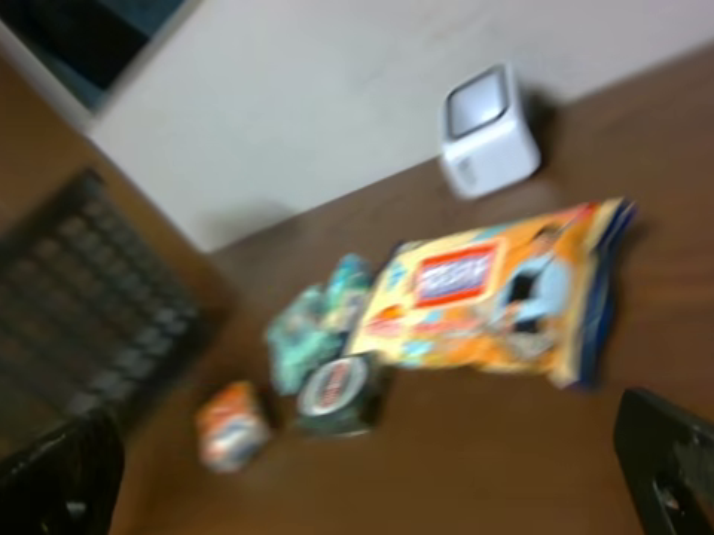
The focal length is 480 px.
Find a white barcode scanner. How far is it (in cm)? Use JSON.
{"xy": [490, 158], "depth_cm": 48.0}
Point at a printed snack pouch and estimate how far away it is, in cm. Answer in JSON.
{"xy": [490, 299], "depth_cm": 31.4}
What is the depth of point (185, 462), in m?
0.483
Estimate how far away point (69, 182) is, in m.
0.550
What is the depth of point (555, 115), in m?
0.551
